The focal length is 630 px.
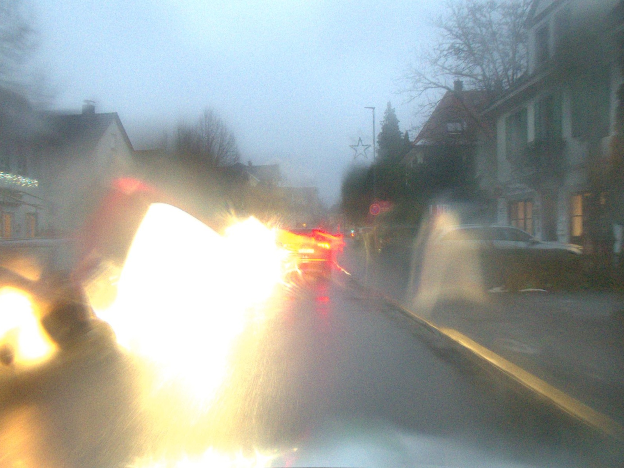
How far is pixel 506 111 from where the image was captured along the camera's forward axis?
1037 inches

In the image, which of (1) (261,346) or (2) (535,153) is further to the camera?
(2) (535,153)

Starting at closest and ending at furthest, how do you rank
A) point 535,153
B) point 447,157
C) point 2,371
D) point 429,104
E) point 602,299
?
point 2,371
point 602,299
point 535,153
point 429,104
point 447,157

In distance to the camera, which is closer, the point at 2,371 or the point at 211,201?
the point at 2,371

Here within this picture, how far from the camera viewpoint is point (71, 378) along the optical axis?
23.2ft

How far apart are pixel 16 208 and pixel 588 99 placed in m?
29.0

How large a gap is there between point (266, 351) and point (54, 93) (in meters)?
8.06

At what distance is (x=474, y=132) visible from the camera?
32557 mm

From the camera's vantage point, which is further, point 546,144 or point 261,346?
point 546,144

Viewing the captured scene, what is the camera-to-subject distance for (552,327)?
30.1 ft

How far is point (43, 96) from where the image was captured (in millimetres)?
12930

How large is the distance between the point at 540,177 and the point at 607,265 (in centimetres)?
677

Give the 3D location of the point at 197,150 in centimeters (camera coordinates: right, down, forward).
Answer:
(-858, -597, 4729)

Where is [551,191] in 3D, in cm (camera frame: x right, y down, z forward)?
(837, -142, 2200)

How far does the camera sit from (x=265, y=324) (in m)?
10.5

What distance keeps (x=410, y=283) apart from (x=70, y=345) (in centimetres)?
1192

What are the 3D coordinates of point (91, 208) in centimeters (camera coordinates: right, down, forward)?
(-1702, -188, 4862)

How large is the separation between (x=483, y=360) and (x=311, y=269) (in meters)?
13.4

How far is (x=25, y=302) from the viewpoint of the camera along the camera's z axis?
273 inches

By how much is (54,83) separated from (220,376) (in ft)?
28.4

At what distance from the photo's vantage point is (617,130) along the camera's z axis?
46.0 ft

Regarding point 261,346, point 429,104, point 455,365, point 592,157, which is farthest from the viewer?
point 429,104

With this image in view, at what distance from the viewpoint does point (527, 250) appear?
17.7 metres
